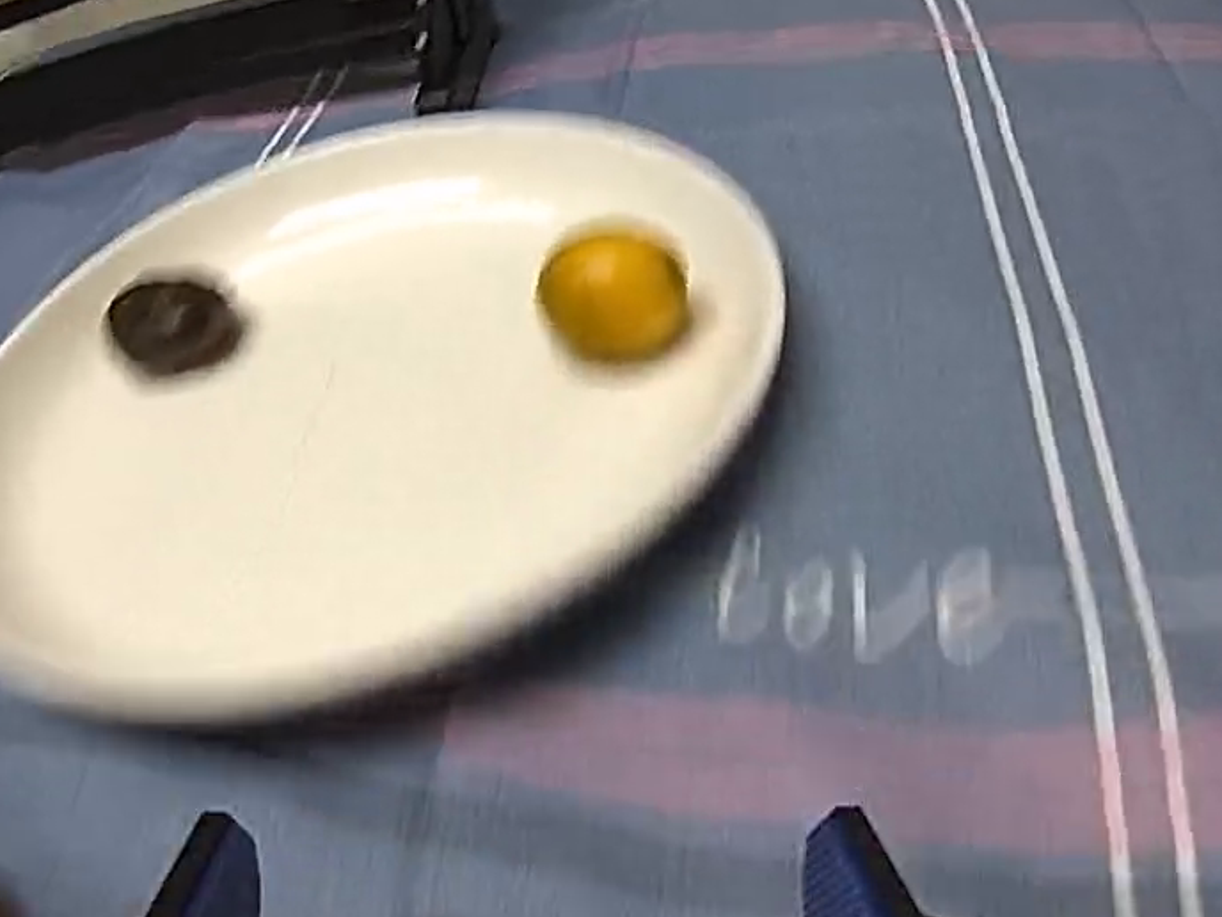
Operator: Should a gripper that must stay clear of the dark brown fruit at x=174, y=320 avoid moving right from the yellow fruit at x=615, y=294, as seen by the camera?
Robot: no
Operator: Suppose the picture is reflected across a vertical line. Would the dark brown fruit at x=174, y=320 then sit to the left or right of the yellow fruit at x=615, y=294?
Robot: right
